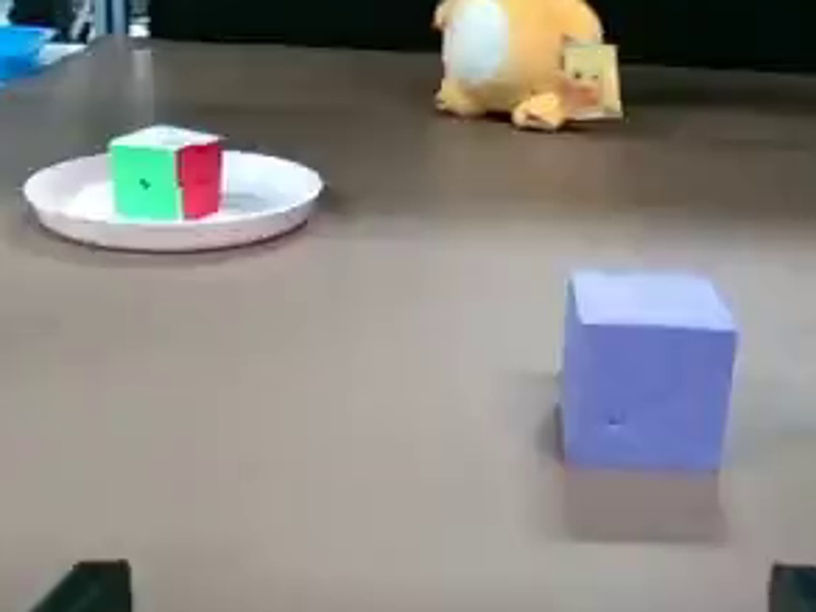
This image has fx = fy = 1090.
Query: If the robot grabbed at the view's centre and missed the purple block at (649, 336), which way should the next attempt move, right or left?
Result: Right
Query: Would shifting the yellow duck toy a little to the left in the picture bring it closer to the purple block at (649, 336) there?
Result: No
